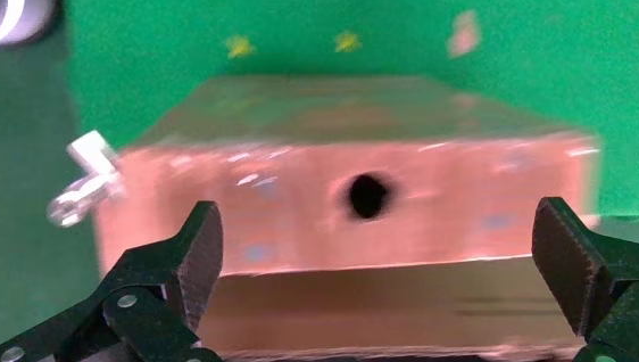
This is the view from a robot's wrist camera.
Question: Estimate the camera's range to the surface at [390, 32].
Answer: The surface at [390, 32] sits about 385 millimetres away.

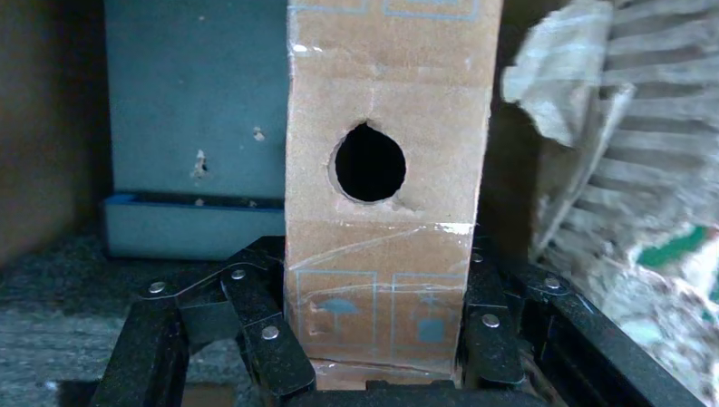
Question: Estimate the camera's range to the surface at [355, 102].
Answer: The surface at [355, 102] sits about 91 millimetres away.

